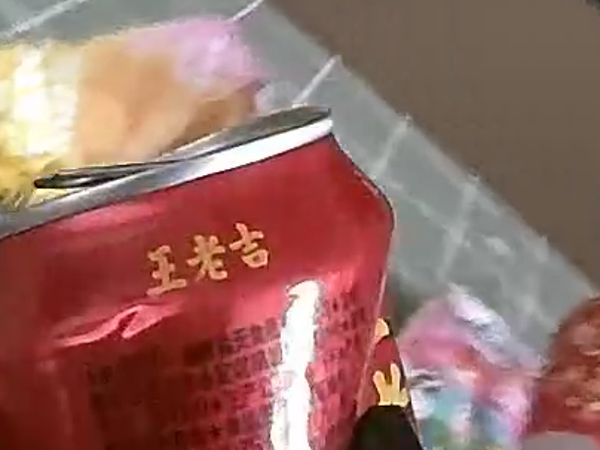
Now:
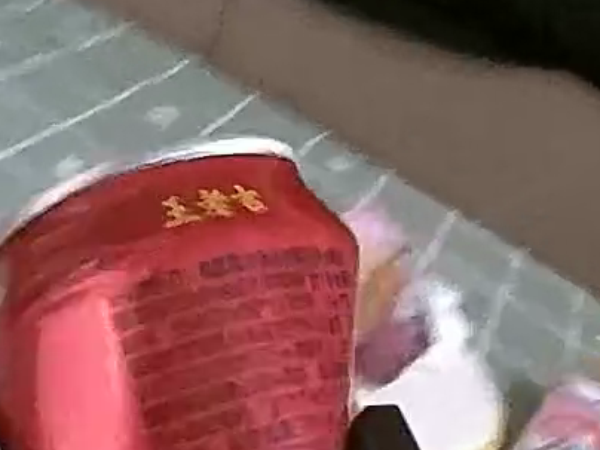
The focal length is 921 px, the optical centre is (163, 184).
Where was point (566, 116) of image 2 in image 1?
out of view
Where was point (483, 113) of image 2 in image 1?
out of view
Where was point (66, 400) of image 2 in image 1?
moved
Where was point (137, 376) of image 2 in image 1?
moved
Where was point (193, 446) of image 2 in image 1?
moved
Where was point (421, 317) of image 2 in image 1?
hidden
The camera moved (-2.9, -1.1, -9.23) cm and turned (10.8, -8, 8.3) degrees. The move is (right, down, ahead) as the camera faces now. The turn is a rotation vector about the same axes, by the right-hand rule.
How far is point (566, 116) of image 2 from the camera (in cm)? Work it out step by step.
Match in image 1: out of view, so can't triangulate
Estimated depth: about 49.2 cm
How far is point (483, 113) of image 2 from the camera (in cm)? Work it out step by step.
Match in image 1: out of view, so can't triangulate
Estimated depth: about 51.5 cm
